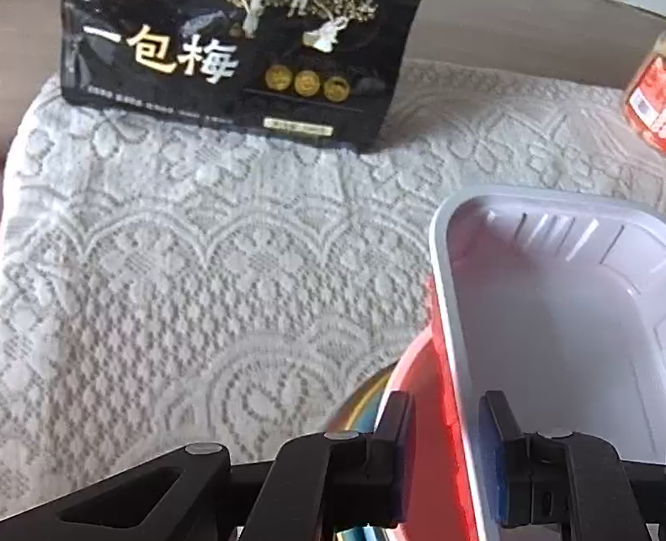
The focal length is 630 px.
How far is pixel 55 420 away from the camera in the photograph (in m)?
0.305

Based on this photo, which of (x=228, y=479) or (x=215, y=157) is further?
(x=215, y=157)

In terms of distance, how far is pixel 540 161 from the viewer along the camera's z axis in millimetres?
507

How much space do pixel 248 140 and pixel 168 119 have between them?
62mm

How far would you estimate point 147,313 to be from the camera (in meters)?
0.356

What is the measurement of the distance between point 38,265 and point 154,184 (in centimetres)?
9.9

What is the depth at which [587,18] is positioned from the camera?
160.7 cm

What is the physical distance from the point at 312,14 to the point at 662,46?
1.195ft

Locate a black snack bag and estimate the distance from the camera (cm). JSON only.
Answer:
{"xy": [239, 51], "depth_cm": 39.3}

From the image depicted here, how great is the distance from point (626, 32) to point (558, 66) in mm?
422

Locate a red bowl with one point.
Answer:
(433, 440)

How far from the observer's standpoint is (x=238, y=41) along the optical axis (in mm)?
387

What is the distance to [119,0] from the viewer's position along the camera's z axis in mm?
371

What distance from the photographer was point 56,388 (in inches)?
12.40

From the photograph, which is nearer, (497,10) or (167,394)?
(167,394)

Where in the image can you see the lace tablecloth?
(206,287)

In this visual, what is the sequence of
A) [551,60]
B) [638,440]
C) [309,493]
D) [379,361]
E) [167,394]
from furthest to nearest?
[551,60] → [379,361] → [167,394] → [638,440] → [309,493]

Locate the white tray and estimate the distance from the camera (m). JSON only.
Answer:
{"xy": [577, 303], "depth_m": 0.230}

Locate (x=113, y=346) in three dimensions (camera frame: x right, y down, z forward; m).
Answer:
(-0.125, 0.043, 0.340)

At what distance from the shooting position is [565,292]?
23.1 cm

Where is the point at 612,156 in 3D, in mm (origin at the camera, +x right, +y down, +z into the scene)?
(258, -107, 539)
